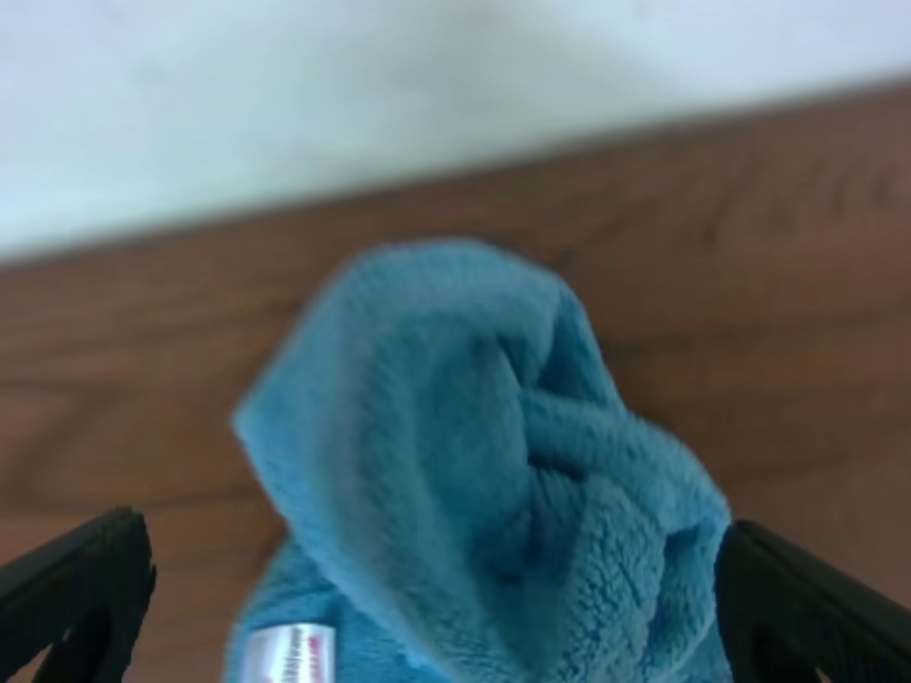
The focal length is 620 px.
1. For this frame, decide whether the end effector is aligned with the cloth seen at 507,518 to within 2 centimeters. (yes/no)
No
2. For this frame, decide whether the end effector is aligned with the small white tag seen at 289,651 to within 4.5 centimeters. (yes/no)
No
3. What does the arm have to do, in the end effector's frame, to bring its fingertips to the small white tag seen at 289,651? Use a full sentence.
The hand-frame displacement from the fingertips to the small white tag seen at 289,651 is 43 millimeters to the left, 94 millimeters down and 59 millimeters forward.
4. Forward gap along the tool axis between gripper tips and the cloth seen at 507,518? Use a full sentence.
Moving straight along its axis, the tool tip reaches the level of the cloth seen at 507,518 after 61 millimeters.
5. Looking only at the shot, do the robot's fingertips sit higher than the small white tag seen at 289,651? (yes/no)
Yes.
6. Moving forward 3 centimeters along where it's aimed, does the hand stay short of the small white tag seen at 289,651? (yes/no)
Yes
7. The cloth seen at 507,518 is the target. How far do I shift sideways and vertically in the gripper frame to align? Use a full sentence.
To center the cloth seen at 507,518 on the tool axis, the gripper moves 21 millimeters to the right and 43 millimeters down.
